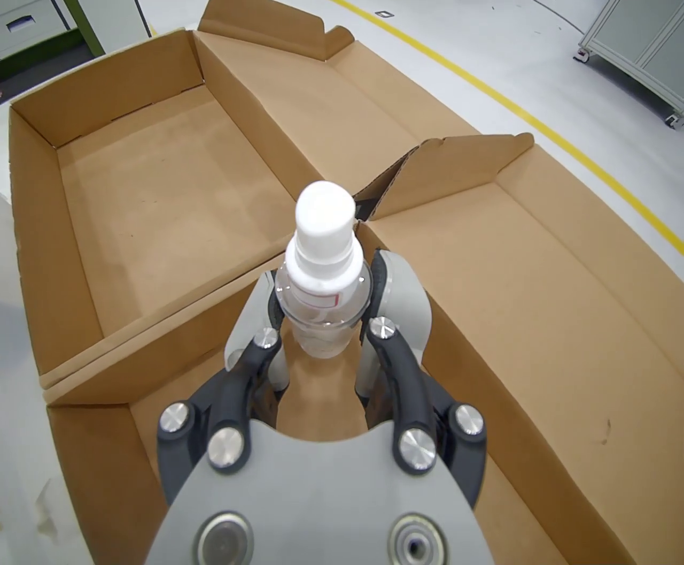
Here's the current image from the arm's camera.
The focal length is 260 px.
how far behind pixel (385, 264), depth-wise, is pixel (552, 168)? I'd say 15.4 cm.
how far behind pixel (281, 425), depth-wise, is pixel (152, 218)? I'd say 6.6 cm.
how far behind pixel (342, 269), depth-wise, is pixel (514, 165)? I'd say 19.2 cm.
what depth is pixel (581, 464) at Depth: 12.1 cm.
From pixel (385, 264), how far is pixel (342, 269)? approx 3.5 cm
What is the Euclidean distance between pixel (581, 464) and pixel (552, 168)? Somewhere around 28.0 cm.
